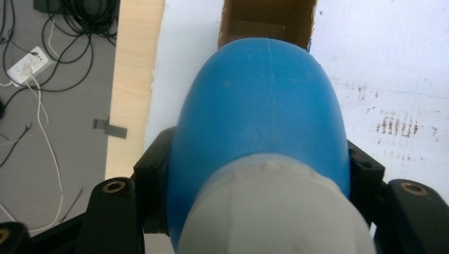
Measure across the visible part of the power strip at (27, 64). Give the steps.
Actual size ≈ 9.9 cm
Edges: (22, 58), (35, 74)
Size in the image = √((35 − 22)² + (74 − 58)²) = 21 px
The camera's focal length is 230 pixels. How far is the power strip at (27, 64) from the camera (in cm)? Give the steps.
Depth = focal length × actual size / size in the image = 230 × 9.9 / 21 = 108.4 cm
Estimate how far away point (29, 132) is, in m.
1.168
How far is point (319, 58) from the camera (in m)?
0.407
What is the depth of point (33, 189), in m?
1.198
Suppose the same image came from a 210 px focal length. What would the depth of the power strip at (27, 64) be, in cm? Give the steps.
Depth = focal length × actual size / size in the image = 210 × 9.9 / 21 = 99.0 cm
